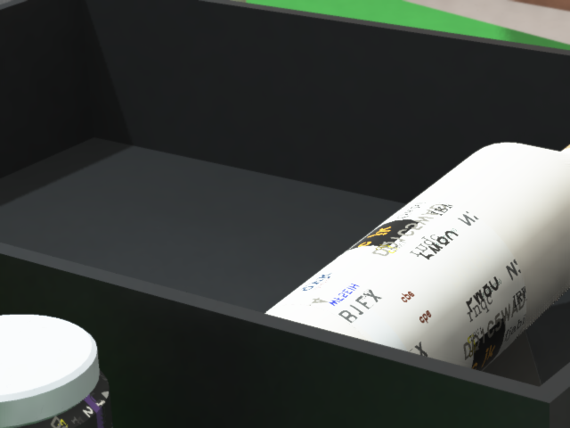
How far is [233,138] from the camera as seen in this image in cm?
124.8

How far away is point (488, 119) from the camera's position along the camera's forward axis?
1.116 m

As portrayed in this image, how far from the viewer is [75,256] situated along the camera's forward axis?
112.2 cm

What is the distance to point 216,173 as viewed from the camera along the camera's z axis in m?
1.247

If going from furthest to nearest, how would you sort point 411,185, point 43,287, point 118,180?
point 118,180, point 411,185, point 43,287

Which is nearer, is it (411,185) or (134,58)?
(411,185)

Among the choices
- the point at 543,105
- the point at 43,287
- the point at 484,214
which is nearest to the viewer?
the point at 43,287

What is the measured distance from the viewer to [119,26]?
1.278 metres

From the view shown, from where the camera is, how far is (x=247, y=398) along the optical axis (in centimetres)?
76.1

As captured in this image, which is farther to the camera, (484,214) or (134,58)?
(134,58)

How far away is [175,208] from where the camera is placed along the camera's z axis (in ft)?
3.904

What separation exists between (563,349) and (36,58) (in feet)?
1.560

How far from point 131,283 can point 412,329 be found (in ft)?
0.435

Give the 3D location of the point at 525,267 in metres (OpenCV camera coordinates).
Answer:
(0.119, 0.026, 0.892)

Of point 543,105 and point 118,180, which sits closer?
point 543,105

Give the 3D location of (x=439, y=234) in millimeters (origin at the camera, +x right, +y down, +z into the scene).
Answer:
(75, 10, 873)

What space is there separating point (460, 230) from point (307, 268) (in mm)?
221

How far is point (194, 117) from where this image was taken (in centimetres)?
126.4

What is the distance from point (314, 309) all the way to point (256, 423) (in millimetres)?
74

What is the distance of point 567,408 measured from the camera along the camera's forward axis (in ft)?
2.231

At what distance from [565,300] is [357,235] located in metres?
0.159

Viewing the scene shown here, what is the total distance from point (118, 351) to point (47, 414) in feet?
0.314

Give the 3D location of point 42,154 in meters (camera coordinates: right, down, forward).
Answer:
(-0.173, -0.042, 1.289)
